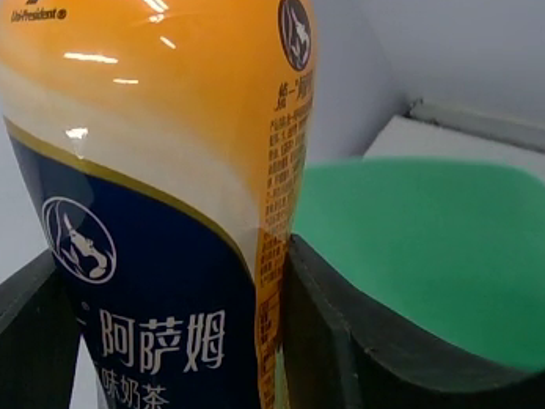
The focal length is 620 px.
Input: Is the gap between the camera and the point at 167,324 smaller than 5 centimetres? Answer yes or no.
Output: no
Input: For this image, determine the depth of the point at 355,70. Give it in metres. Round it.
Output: 0.75 metres
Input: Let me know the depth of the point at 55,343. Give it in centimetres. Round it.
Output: 9 centimetres
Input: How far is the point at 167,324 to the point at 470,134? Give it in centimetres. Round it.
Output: 67 centimetres
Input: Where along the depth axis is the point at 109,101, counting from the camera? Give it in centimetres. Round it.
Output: 9 centimetres
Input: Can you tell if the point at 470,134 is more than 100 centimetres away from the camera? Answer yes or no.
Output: no
